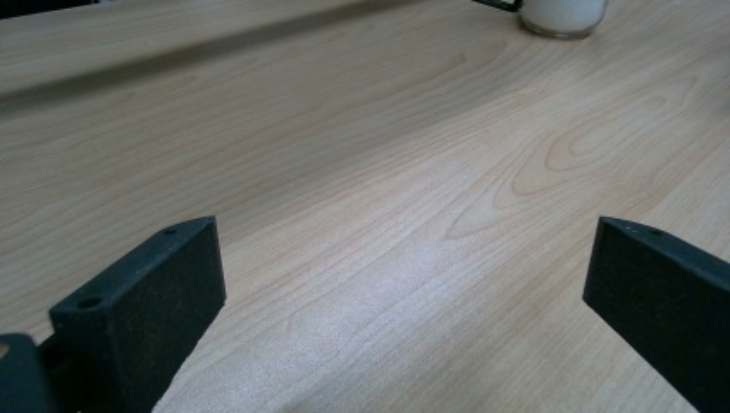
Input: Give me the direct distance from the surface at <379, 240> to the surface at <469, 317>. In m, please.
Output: 0.061 m
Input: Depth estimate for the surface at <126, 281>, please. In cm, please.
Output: 6.2 cm
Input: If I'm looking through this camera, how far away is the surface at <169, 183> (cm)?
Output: 23.4 cm
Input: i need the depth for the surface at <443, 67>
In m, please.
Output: 0.365 m
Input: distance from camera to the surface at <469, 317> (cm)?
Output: 16.9 cm
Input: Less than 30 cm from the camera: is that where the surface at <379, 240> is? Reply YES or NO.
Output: YES
